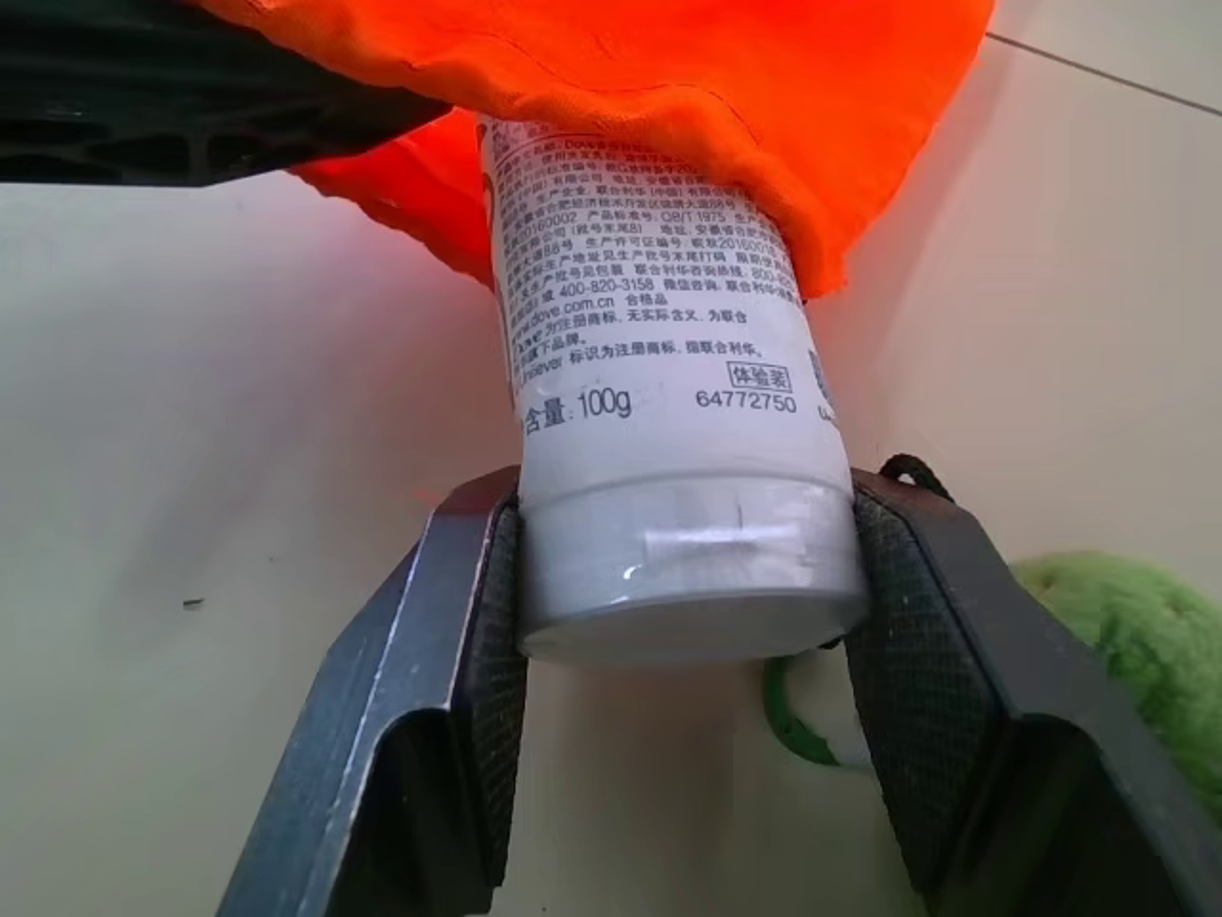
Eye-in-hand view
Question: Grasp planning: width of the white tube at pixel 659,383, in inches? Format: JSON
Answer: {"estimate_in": 1.4}

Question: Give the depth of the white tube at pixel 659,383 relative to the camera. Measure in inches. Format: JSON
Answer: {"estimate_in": 3.0}

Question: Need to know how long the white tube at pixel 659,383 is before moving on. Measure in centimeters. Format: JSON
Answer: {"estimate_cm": 5.8}

